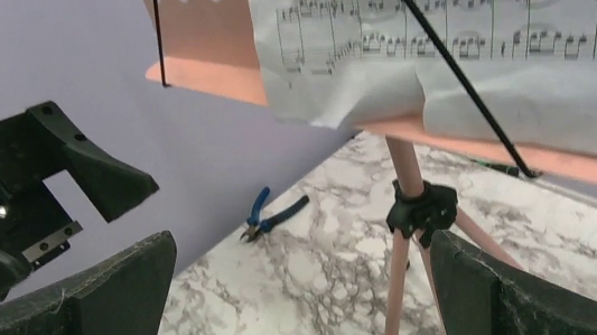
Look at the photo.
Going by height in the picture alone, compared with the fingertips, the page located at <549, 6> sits higher.
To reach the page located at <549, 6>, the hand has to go right.
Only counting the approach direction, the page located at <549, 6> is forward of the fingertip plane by 61 millimetres.
